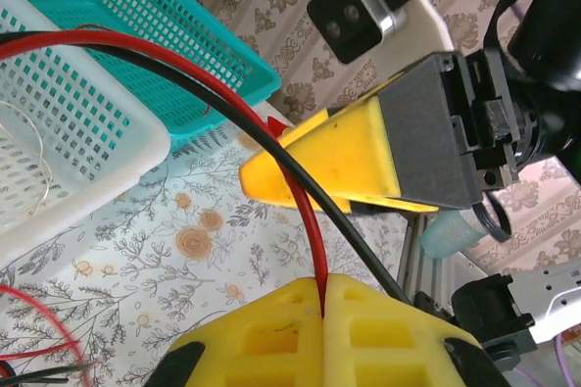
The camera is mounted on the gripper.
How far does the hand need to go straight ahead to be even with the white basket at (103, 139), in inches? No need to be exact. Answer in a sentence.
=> Depth-wise, along the approach, the white basket lies in front of the fingers by 10 inches.
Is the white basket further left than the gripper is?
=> Yep.
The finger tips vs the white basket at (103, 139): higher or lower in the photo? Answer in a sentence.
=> In the photo, the finger tips appear lower than the white basket at (103, 139).
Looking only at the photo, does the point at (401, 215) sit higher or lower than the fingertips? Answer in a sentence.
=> The point at (401, 215) is higher in the photo.
